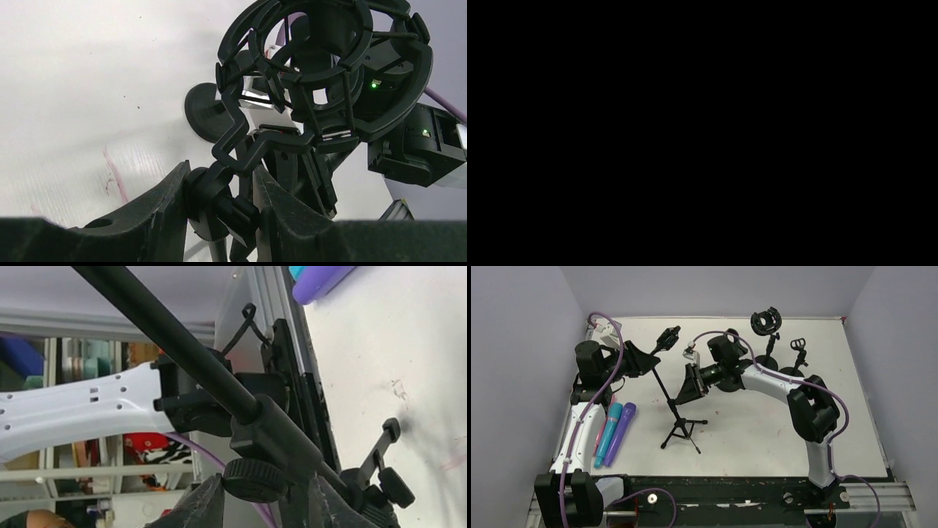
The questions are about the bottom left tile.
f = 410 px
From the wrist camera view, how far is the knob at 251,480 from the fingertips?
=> 1.2 cm.
